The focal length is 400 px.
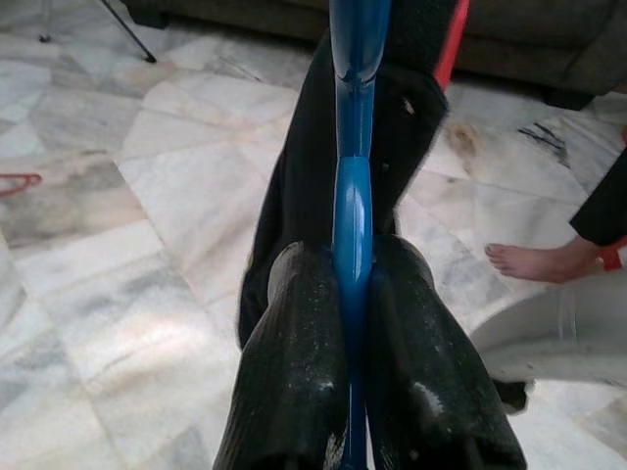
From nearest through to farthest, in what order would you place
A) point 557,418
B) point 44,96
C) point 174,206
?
1. point 557,418
2. point 174,206
3. point 44,96

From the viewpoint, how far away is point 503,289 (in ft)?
3.169

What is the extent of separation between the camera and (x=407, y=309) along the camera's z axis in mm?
65

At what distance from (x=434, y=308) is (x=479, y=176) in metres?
1.224

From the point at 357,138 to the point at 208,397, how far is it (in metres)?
0.800

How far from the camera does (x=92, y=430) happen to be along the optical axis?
73.5 cm

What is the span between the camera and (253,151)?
1.160m

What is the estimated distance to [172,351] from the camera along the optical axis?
82.6cm

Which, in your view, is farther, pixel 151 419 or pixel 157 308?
pixel 157 308

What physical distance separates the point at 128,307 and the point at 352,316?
35.92 inches

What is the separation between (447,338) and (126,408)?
0.860 meters

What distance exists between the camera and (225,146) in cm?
116.3

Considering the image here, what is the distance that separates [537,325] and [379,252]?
0.329m

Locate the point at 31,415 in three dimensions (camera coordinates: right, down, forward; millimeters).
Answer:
(-537, 343, 744)

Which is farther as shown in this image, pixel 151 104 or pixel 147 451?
pixel 151 104

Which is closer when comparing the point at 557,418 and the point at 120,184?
the point at 557,418

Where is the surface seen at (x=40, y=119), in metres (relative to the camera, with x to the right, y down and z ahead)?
(-0.827, -0.343, 1.181)

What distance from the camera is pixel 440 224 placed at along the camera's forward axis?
1.070 metres

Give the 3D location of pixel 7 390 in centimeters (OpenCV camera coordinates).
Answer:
(-59.9, 30.3, 76.6)

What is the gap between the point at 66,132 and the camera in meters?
1.156

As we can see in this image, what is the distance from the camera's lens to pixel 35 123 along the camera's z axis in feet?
3.837

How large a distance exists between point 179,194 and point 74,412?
0.549 metres

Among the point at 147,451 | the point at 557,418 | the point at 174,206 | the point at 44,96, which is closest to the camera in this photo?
the point at 147,451
